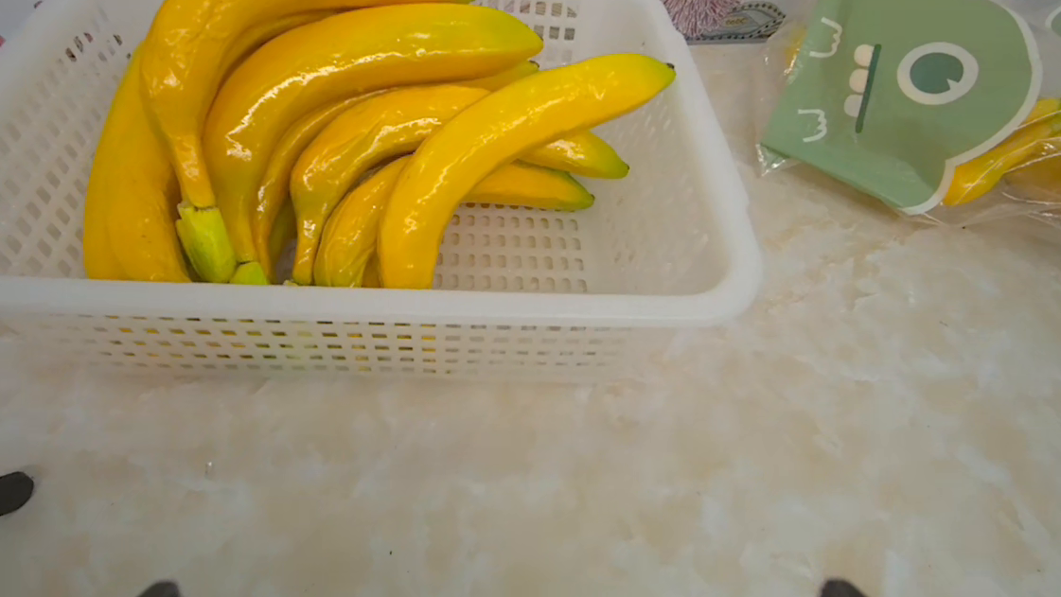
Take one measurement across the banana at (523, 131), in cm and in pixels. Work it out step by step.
Physical size: about 15.1 cm
Opposite edges: (378, 254), (614, 55)
Size in the image = sqrt((614 - 378)^2 + (254 - 55)^2) = 309 px
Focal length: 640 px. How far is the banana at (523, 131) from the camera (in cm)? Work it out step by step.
Depth = focal length * physical size / size in the image = 640 * 15.1 / 309 = 31.3 cm
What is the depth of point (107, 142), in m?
0.303
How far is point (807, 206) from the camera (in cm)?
44.4
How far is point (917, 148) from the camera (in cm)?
42.1
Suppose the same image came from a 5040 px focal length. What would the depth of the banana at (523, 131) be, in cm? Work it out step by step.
Depth = focal length * physical size / size in the image = 5040 * 15.1 / 309 = 246.3 cm
